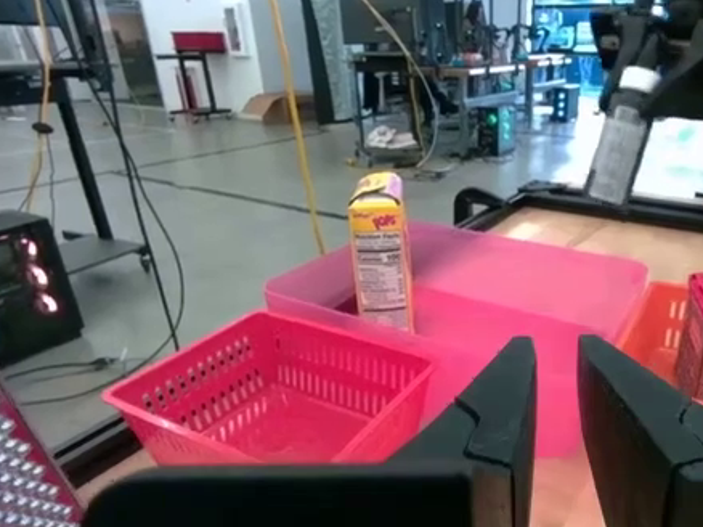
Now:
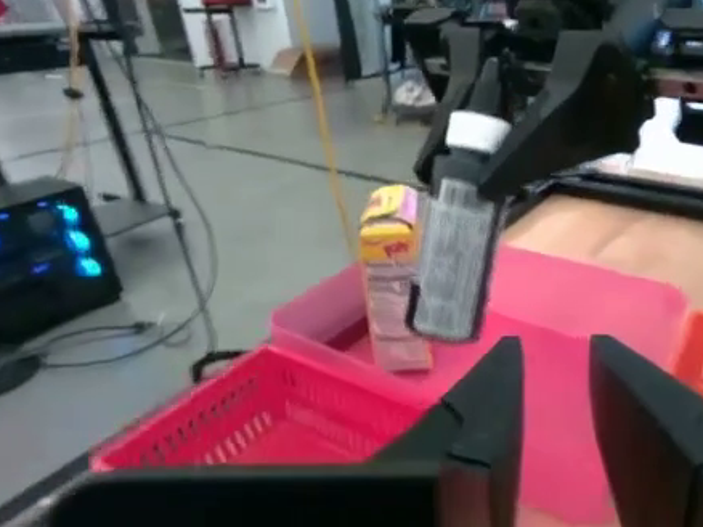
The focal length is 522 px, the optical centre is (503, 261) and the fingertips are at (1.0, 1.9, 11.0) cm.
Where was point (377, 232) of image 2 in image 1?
[367, 205]
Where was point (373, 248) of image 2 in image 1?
[363, 220]
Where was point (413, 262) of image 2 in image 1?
[400, 235]
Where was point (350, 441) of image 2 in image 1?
[341, 395]
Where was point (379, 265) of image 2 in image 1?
[368, 237]
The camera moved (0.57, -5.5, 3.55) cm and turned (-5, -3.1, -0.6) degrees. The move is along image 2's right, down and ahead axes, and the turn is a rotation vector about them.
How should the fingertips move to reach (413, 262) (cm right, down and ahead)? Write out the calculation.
Same point in image 1: (400, 235)
Lens distortion: small
Corrected for the turn = (400, 235) rotated by (5, 3.1, 0.6) degrees = (429, 189)
Shift in y = 189 - 262 = -73 px
Pixels from centre = 189 - 261 = -72 px
Depth = (focal length · move down - pixels from centre · move ahead) / shift = (522 · (-5.5) - (-72) · 3.55) / (-73) = (-2871 - (-255.6)) / (-73) = -2615.4 / (-73) = 35.8 cm
Right of the camera = (x - centre x) · depth / focal length = (413 - 503) · 35.8 / 522 = -6.2 cm
Down from the camera = (y - centre y) · depth / focal length = (262 - 261) · 35.8 / 522 = 0.1 cm
From the fingertips = (right, down, depth) - fingertips = (-6.2, 0.1, 35.8) - (1.0, 1.9, 11.0) = (-7.2, -1.8, 24.8) cm
Between the fingers? no
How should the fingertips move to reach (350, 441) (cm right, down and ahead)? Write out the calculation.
Same point in image 1: (341, 395)
Lens distortion: small
Corrected for the turn = (341, 395) rotated by (5, 3.1, 0.6) degrees = (373, 344)
Shift in y = 344 - 441 = -97 px
Pixels from centre = 344 - 261 = 83 px
Depth = (focal length · move down - pixels from centre · move ahead) / shift = (522 · (-5.5) - 83 · 3.55) / (-97) = (-2871 - 294.65) / (-97) = -3165.65 / (-97) = 32.6 cm
Right of the camera = (x - centre x) · depth / focal length = (350 - 503) · 32.6 / 522 = -9.6 cm
Down from the camera = (y - centre y) · depth / focal length = (441 - 261) · 32.6 / 522 = 11.2 cm
From the fingertips = (right, down, depth) - fingertips = (-9.6, 11.2, 32.6) - (1.0, 1.9, 11.0) = (-10.6, 9.3, 21.6) cm
Between the fingers? no
